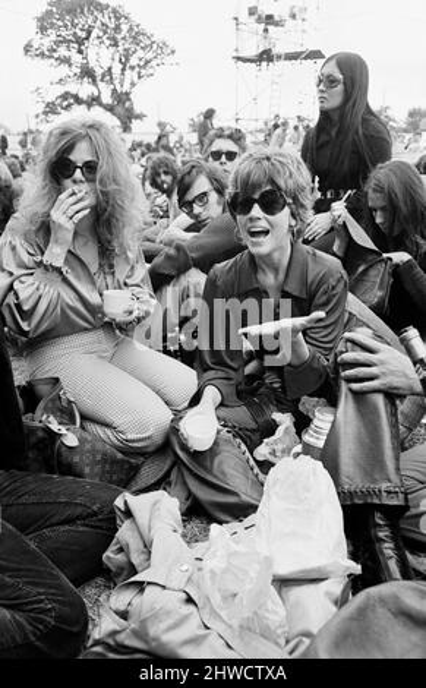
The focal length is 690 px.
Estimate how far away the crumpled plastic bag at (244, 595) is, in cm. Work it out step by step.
Edge pixels: (212, 525), (282, 650)
Actual size ≈ 36.5 cm
Size in pixels = √((282 − 212)² + (650 − 525)²) = 143 px
Depth = focal length × actual size / size in pixels = 690 × 36.5 / 143 = 176.1 cm
